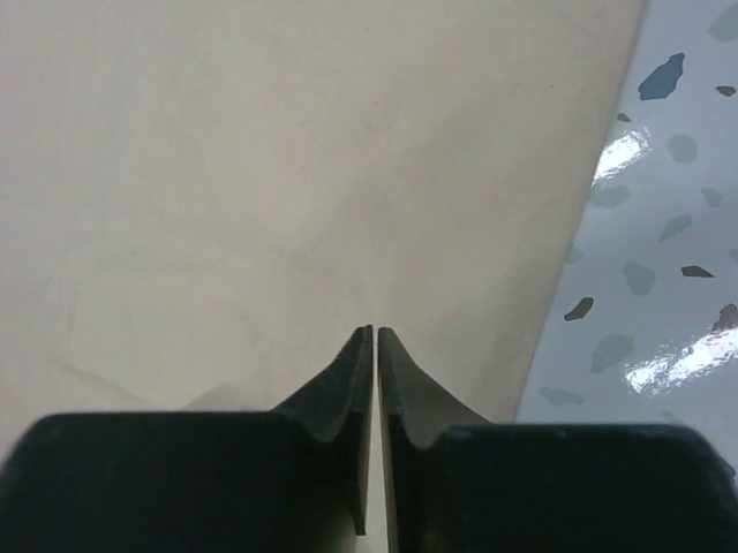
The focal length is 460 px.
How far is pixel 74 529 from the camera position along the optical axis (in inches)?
1.14

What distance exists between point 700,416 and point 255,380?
0.714 ft

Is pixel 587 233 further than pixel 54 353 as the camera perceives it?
No

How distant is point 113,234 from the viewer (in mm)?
301

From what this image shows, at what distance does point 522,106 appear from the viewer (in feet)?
0.643

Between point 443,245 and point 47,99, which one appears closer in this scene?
point 443,245

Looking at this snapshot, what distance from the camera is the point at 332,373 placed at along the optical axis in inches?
3.98

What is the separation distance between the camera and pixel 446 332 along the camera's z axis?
0.713ft

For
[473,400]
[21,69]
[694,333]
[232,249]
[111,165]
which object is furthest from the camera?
[21,69]

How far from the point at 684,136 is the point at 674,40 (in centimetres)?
3.7

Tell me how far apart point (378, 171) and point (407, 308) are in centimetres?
6.9

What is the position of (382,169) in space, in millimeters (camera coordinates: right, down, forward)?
(2, -56, 223)

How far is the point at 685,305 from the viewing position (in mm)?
179

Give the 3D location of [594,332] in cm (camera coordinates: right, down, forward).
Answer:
(9.2, 2.1, 19.3)

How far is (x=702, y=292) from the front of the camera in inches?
6.94

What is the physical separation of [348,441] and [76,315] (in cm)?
32.3

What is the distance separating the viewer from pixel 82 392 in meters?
0.328

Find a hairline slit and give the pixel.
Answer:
(376, 332)
